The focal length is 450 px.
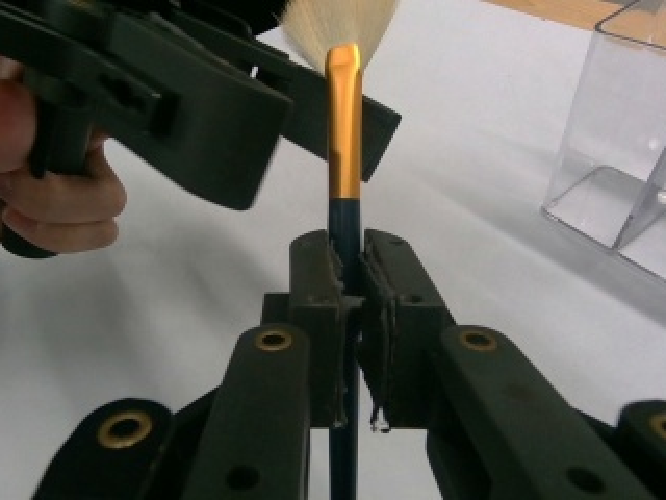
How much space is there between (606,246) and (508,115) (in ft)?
0.41

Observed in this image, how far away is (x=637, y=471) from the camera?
2.24 inches

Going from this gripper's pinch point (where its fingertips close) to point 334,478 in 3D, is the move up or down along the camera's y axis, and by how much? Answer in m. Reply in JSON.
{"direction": "down", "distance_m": 0.040}

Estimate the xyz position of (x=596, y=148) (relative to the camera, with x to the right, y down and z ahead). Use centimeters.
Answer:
(11.8, -4.5, 21.0)

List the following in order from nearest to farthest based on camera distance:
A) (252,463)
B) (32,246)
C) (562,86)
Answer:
1. (252,463)
2. (32,246)
3. (562,86)

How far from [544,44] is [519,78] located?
0.06 meters

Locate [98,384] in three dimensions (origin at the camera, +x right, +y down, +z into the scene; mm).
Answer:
(-117, 67, 218)

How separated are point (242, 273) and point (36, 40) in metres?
0.18

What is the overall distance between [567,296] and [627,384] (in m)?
0.04

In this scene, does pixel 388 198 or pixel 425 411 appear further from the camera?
pixel 388 198

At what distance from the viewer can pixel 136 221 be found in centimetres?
29.4

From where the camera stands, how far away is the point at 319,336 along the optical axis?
0.07m

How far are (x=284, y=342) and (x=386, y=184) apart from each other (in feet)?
0.76

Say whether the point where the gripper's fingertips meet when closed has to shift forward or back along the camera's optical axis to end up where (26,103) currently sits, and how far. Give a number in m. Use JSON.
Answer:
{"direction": "forward", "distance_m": 0.025}

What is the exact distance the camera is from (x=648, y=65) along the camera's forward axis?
173 millimetres

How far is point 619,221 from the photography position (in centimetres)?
22.2

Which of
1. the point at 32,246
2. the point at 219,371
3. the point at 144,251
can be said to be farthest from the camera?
the point at 144,251

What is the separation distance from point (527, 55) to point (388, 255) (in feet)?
1.15

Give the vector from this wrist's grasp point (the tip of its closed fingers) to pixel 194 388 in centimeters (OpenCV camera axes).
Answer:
(-6.8, 6.0, 10.0)

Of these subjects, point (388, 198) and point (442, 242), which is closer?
point (442, 242)

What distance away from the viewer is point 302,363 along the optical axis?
0.06m

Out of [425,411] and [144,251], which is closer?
[425,411]

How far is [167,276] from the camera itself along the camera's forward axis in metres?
0.26

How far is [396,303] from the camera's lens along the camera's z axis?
76 millimetres

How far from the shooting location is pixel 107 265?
271 millimetres

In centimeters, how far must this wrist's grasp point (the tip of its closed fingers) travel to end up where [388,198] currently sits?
17.6

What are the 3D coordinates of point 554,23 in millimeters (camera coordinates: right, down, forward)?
(188, -192, 395)
